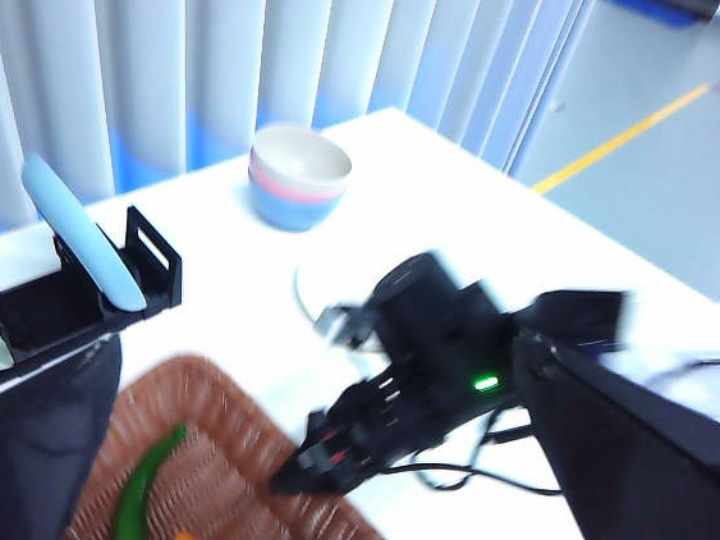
Say whether the cucumber at (146, 494) is left of the gripper. Yes or no? Yes
Could you estimate how far the cucumber at (146, 494) is from the camera? 0.084m
